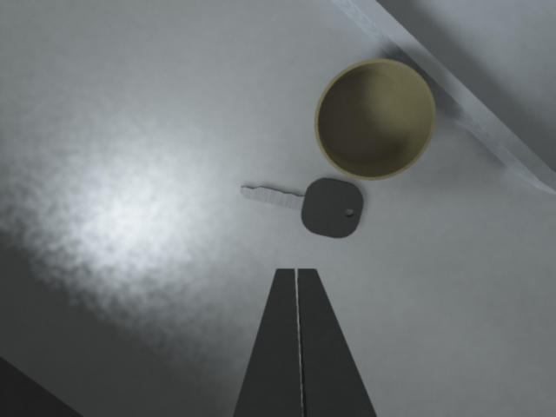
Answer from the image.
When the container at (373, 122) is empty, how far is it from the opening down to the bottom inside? About 29 mm
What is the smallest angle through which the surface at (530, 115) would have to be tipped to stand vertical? About 90°
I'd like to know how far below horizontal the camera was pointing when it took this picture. About 72°
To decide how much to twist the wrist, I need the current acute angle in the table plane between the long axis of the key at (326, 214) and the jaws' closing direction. About 11°
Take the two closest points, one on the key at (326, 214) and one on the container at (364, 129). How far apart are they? About 8 mm
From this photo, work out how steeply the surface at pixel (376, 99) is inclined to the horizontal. About 0°
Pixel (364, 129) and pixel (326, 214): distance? About 42 mm
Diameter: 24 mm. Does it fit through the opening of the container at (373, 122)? Yep
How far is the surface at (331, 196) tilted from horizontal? About 0°
